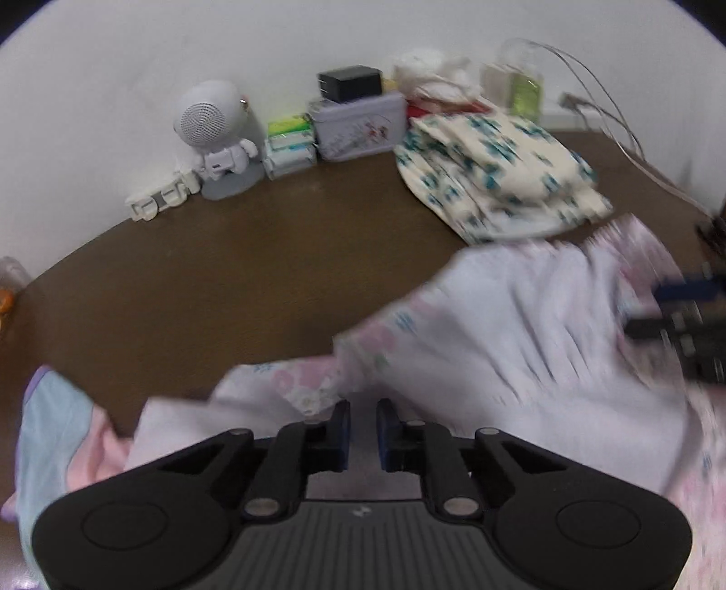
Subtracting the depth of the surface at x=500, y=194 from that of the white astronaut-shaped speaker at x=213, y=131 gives 6.8cm.
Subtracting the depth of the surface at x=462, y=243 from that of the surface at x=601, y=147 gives 9.8cm.
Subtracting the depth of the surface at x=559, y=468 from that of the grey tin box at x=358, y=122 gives 24.3cm.
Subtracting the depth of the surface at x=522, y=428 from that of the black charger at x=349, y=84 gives 13.8cm.
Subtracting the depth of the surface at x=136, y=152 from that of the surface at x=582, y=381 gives -15.0cm.
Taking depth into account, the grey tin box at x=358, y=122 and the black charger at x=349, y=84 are 4.6cm apart.
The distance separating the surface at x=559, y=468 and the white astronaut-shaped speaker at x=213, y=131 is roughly 36.9cm.
